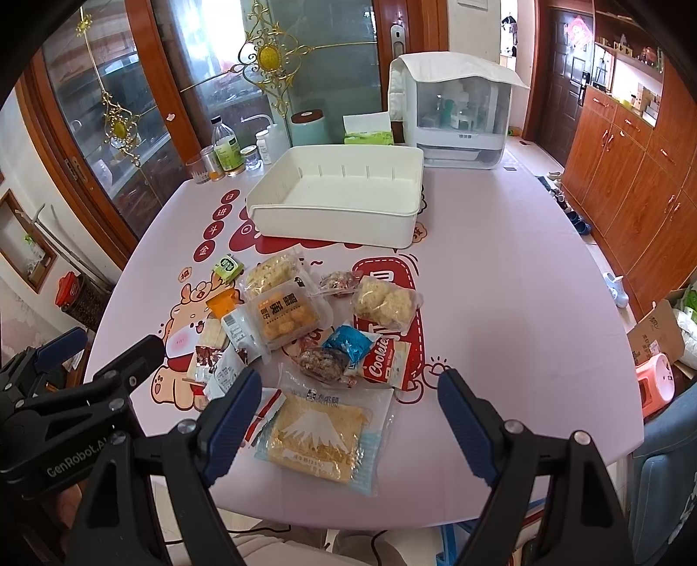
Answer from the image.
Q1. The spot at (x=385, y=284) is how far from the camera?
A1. 36.9 cm

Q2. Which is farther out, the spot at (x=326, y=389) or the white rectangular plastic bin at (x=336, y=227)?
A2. the white rectangular plastic bin at (x=336, y=227)

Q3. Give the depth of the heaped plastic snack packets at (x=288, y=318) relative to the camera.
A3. 34.6 cm

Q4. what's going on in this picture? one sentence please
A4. a robot with black gripper arms faces a pale pink table where a pile of packaged snacks sits in front of an empty white bin.

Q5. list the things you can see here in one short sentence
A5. there are packaged snacks, an empty white bin, bottles, a tissue pack, a covered clear-fronted container, wooden cabinets and black robot gripper arms.

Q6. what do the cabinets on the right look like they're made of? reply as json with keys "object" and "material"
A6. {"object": "cabinets", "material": "wood"}

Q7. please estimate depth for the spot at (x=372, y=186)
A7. 55.6 cm

